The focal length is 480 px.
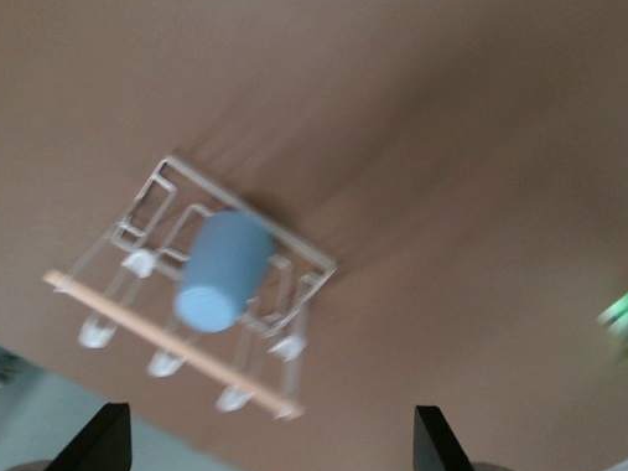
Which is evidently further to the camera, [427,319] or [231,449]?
[231,449]

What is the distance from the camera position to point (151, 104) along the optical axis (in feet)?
1.572

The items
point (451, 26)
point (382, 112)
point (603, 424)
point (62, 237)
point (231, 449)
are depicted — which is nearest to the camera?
point (451, 26)

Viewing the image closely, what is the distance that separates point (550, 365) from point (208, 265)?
0.464 metres

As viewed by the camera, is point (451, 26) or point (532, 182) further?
point (532, 182)

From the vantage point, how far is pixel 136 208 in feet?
1.775

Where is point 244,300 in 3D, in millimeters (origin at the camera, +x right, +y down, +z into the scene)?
(-63, 59, 437)

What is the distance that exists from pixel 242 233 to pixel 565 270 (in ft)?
1.199

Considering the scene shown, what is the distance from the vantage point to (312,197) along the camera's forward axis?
52.2cm

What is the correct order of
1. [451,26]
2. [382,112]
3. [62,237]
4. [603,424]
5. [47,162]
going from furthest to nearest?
[603,424], [62,237], [47,162], [382,112], [451,26]

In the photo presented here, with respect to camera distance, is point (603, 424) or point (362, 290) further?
point (603, 424)

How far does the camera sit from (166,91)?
0.471 metres

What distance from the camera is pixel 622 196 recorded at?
495 mm

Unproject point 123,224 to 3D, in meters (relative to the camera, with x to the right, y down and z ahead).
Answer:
(-0.220, -0.012, 0.548)

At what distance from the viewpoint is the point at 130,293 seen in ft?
1.955

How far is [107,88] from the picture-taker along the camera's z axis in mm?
472

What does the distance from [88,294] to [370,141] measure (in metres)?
0.298

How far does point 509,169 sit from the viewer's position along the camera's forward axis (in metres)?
0.490

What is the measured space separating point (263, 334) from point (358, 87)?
331 millimetres

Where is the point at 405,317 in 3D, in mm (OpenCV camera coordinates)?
(113, 102, 596)

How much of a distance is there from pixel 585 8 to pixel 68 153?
0.519m

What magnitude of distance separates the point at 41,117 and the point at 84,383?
0.399 meters

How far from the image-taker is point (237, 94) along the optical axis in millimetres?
469
